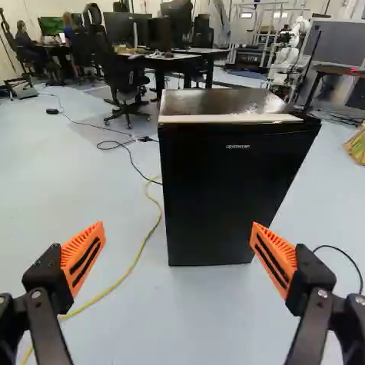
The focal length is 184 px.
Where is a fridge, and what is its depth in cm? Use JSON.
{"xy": [232, 188], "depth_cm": 64.3}
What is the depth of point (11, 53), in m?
4.507
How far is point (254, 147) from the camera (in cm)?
54.0
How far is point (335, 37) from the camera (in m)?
2.379
